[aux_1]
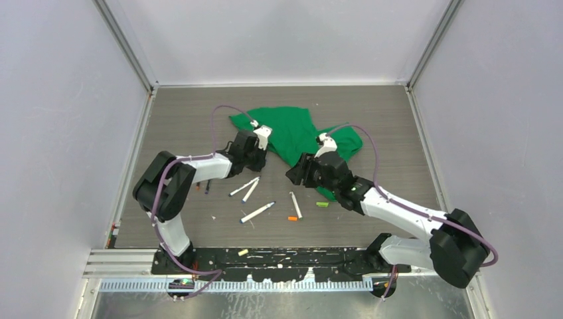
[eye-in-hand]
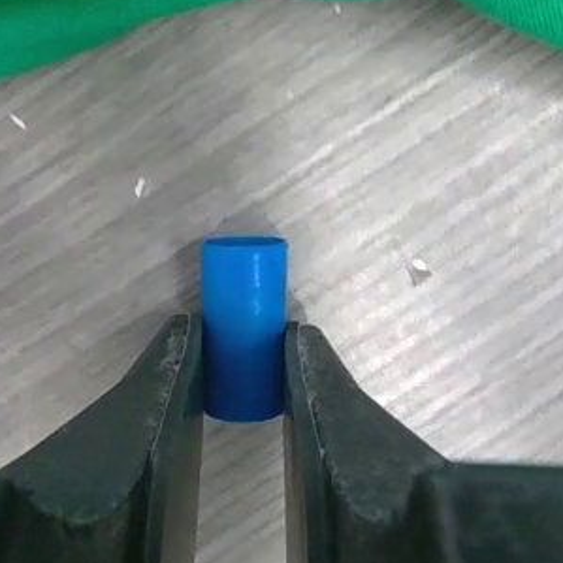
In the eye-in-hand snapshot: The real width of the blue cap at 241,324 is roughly 14mm.
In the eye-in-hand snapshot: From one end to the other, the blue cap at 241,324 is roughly 32mm.
